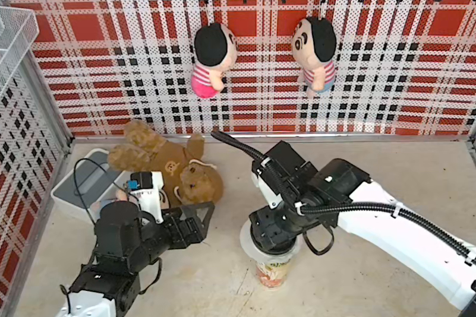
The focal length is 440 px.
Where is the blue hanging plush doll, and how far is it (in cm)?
(314, 38), 93.3 cm
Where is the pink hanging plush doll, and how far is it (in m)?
(217, 49), 0.939 m
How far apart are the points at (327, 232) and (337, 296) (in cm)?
33.5
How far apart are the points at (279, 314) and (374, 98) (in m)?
0.652
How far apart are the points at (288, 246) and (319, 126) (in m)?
0.575
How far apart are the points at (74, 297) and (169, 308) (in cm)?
35.3
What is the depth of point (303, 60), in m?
0.948
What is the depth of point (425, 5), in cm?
98.0
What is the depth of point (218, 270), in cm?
98.2
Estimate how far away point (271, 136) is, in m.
1.292
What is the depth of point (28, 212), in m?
1.094
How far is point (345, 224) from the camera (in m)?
0.562
